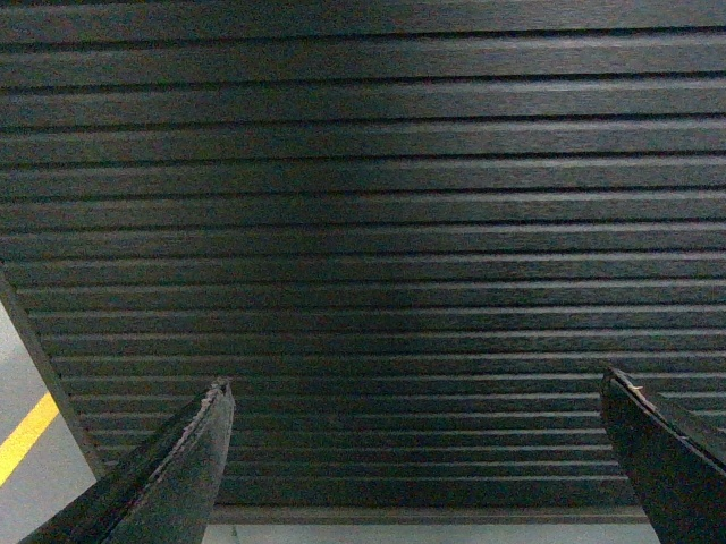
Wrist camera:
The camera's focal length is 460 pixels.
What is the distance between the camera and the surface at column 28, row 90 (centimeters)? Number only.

27

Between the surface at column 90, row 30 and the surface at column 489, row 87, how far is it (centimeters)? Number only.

23

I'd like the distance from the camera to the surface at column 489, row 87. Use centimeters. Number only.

26

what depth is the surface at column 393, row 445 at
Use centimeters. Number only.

40

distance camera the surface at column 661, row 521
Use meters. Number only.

0.08

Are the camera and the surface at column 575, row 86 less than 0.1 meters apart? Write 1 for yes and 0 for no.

0

